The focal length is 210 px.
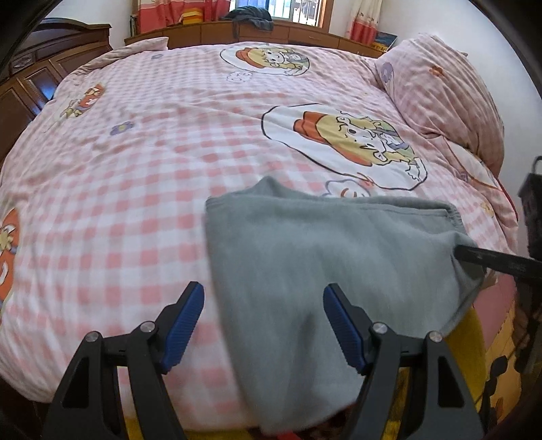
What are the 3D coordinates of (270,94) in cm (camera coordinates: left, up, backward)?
(-1.9, 30.4, -38.9)

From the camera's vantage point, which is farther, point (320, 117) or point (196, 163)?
point (320, 117)

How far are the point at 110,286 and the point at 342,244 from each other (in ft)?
0.669

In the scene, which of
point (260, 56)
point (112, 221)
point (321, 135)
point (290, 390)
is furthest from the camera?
point (260, 56)

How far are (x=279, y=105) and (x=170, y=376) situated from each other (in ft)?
1.493

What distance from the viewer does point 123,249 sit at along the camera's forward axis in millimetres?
159

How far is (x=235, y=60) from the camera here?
54.4cm

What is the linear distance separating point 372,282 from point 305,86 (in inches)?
22.99

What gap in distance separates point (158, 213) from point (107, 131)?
0.296 meters

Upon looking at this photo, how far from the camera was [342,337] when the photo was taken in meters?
0.080

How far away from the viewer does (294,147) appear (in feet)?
0.893

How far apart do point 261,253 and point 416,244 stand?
155mm

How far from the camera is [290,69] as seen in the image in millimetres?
576

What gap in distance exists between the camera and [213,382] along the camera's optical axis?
11.4cm

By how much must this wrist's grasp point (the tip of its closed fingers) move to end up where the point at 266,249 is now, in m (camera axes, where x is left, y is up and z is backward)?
(-0.003, 0.020, -0.032)

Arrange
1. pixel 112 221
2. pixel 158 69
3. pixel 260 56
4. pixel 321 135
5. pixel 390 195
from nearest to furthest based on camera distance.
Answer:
pixel 112 221
pixel 390 195
pixel 321 135
pixel 158 69
pixel 260 56

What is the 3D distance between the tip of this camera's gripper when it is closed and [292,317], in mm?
34

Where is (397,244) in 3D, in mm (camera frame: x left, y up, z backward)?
(-129, -13, -167)

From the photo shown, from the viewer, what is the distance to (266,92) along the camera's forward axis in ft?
1.284

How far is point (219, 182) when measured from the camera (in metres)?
0.218

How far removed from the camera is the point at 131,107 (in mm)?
351

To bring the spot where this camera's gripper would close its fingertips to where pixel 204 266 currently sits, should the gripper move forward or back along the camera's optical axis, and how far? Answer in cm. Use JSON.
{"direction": "forward", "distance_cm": 3.0}

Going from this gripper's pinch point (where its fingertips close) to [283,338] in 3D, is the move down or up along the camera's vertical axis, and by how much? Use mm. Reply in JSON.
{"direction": "down", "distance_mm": 39}

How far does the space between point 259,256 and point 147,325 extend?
10.2 cm

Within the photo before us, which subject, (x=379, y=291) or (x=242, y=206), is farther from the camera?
(x=242, y=206)

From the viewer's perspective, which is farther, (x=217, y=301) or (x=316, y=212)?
(x=316, y=212)

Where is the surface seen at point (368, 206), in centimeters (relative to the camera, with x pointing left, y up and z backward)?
(-10.8, 2.5, -18.9)
